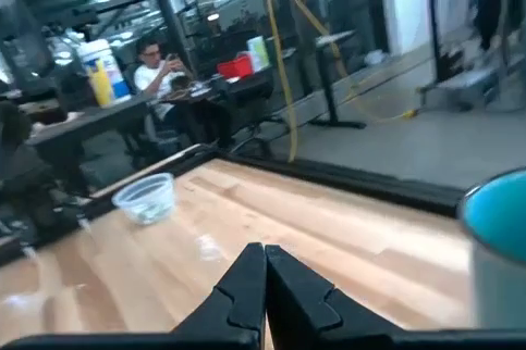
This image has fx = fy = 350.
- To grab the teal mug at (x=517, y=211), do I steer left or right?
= right
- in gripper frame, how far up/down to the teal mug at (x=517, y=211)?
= 1.2 inches down
